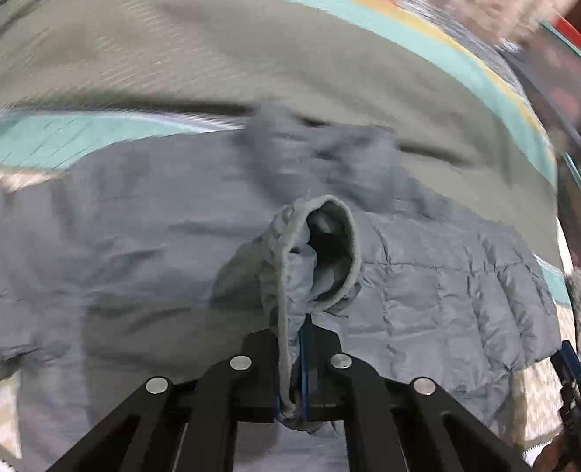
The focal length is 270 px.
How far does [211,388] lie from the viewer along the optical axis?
0.07m

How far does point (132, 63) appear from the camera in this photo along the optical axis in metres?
0.22

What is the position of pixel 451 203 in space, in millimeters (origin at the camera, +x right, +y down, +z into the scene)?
(180, -37, 262)

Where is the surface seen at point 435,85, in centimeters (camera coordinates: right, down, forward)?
(21.3, -22.4, 31.2)

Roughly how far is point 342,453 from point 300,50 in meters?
0.40

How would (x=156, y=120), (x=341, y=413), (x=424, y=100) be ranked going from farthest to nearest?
1. (x=424, y=100)
2. (x=156, y=120)
3. (x=341, y=413)

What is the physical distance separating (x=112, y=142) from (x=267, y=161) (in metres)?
0.17

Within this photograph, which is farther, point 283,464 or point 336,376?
point 283,464

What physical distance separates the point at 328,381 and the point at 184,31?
0.36 meters

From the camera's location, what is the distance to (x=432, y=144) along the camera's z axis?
34.8cm

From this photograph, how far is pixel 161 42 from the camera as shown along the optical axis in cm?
22.7

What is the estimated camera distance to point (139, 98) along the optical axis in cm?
23.1

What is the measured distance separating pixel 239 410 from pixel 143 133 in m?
0.26

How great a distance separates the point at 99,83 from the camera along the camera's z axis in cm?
20.7

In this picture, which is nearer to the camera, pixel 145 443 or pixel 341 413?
pixel 145 443

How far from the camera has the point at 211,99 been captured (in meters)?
0.26

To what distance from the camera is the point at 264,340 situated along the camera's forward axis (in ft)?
0.29

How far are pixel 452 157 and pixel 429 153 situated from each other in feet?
0.19

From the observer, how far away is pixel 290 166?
0.19 metres

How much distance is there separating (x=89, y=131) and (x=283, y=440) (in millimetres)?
331

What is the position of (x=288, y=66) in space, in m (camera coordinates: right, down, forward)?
(-0.002, -0.201, 0.273)

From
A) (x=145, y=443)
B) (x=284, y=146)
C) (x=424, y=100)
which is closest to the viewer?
(x=145, y=443)

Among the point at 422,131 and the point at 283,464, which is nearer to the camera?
the point at 283,464
